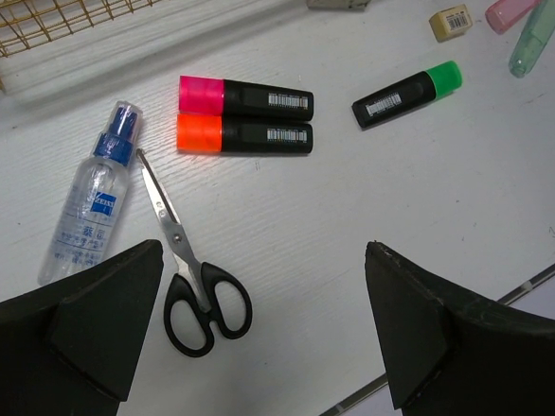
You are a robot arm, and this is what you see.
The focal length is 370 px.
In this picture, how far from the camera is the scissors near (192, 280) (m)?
~0.277 metres

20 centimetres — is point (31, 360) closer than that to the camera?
Yes

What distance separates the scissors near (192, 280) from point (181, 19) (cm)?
~20.1 centimetres

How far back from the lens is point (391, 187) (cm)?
~32.4 centimetres

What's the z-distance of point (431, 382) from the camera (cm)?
~8.6 centimetres

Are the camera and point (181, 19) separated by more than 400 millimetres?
No

